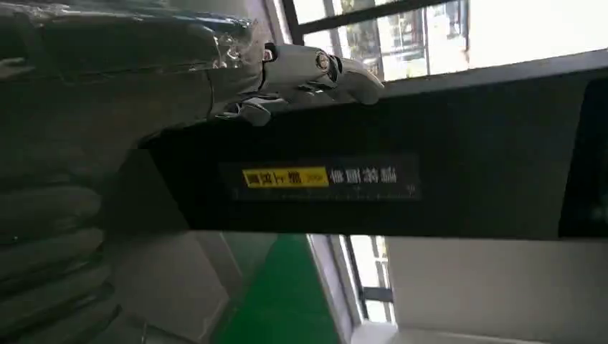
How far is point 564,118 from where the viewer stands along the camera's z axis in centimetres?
21.2

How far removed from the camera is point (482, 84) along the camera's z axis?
0.217 metres

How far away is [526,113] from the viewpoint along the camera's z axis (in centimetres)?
21.7

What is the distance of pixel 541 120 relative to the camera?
0.712 ft

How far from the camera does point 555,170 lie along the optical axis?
0.760 feet

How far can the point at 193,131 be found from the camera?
0.316 meters

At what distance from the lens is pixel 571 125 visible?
21.2 centimetres
